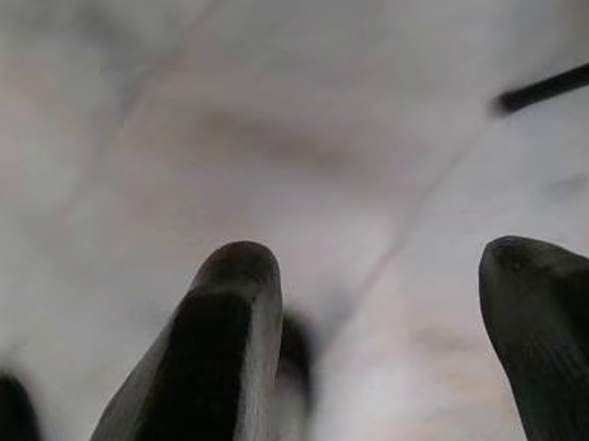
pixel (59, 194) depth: 678 mm
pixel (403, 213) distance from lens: 644 mm
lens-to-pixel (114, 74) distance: 707 mm
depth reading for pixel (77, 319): 656 mm
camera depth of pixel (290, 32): 707 mm
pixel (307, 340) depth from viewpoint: 632 mm
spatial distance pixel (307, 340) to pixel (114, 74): 371 mm
